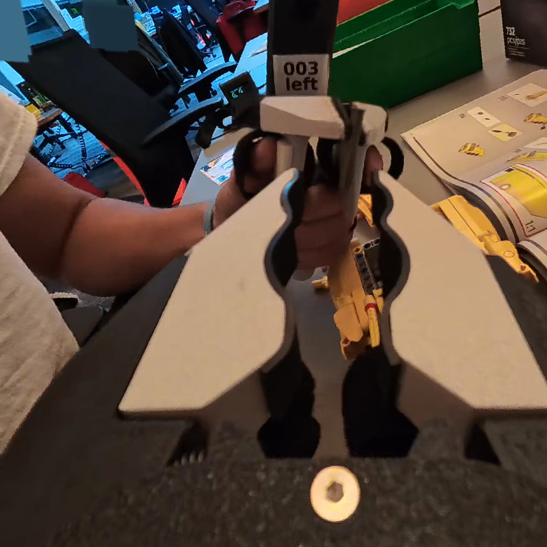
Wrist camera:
closer: point (x=417, y=25) or point (x=217, y=185): Point (x=417, y=25)
point (x=320, y=57) camera range: 0.257 m
range point (x=376, y=396) to point (x=333, y=267): 0.092 m
depth reading for point (x=333, y=267): 0.292 m
point (x=376, y=396) depth (from camera): 0.246 m
point (x=269, y=391) distance from viewpoint: 0.075 m
